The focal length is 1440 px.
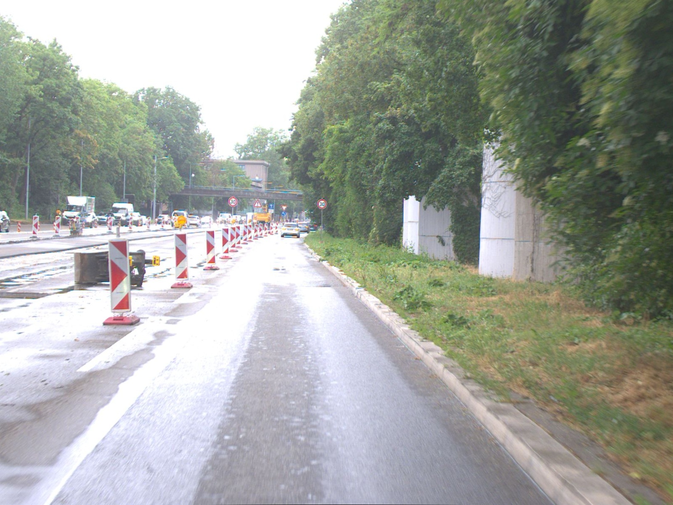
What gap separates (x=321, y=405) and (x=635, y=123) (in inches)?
179

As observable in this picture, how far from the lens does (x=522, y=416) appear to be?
10.6 metres

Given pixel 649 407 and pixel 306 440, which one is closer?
pixel 306 440

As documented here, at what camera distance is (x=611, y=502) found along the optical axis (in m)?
7.17

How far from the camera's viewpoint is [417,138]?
152 feet

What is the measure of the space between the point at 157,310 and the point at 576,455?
15.7m

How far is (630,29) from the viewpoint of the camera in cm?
795

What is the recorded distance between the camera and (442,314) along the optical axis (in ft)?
70.6

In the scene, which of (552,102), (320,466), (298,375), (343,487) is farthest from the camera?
(298,375)

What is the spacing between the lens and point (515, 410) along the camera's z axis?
10.8m

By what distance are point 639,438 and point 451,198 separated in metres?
36.0

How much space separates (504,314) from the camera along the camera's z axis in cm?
2094

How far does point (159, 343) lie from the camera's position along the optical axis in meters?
17.8

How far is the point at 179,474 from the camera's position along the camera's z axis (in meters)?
8.72

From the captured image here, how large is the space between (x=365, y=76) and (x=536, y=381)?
146 ft

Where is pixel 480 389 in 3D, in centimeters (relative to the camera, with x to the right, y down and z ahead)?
(120, 114, 1202)

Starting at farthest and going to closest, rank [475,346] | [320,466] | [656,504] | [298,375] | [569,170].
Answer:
[475,346], [298,375], [569,170], [320,466], [656,504]

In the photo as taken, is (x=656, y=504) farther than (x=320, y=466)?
No

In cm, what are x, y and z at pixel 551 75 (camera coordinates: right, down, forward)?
(146, -119, 978)

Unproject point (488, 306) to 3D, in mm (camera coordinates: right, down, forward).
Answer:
(2483, 870, 23617)

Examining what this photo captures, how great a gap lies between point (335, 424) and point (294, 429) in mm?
351

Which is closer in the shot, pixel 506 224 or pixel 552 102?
pixel 552 102

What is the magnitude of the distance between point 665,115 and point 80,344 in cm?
1058
